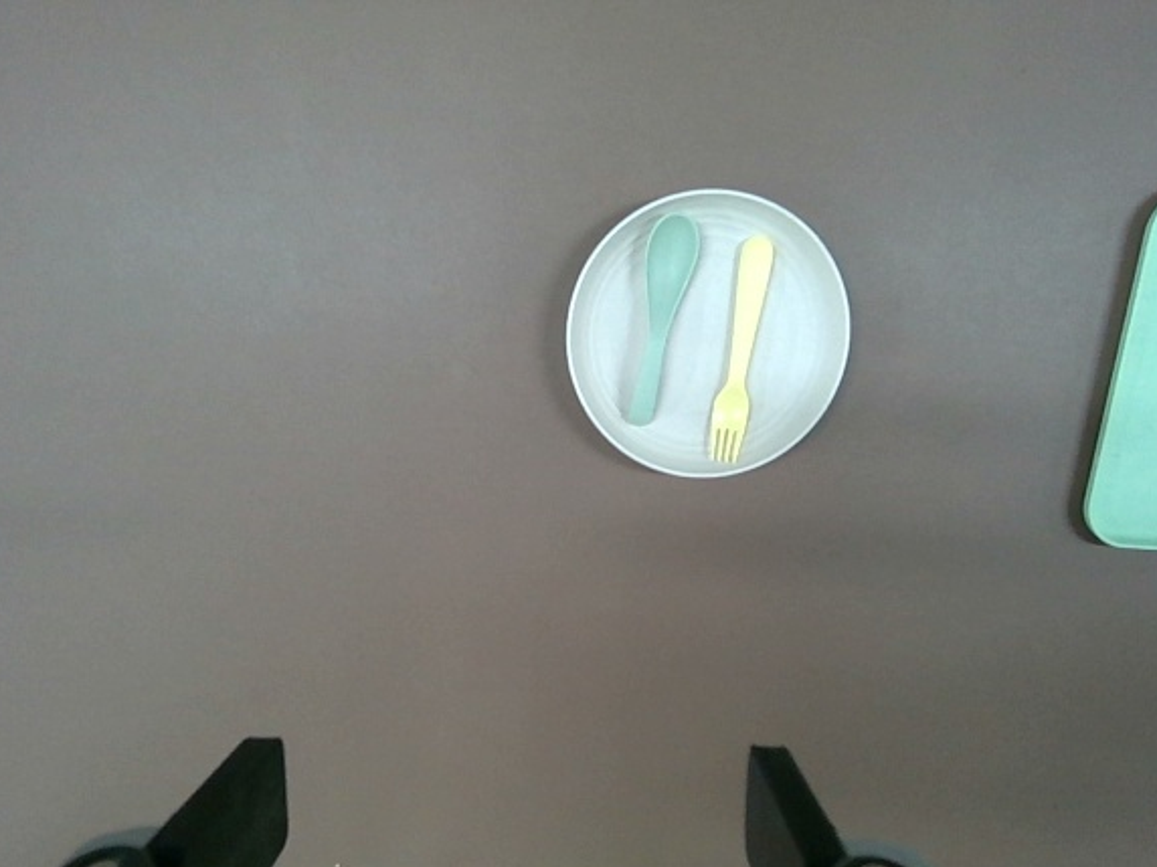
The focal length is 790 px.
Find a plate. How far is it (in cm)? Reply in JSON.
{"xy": [799, 348], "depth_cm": 57.1}
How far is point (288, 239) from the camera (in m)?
0.553
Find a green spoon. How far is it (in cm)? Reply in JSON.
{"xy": [674, 237], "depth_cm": 54.1}
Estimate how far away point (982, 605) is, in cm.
61.9
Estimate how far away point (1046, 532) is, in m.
0.606
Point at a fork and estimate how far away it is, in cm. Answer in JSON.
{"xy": [729, 423], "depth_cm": 57.5}
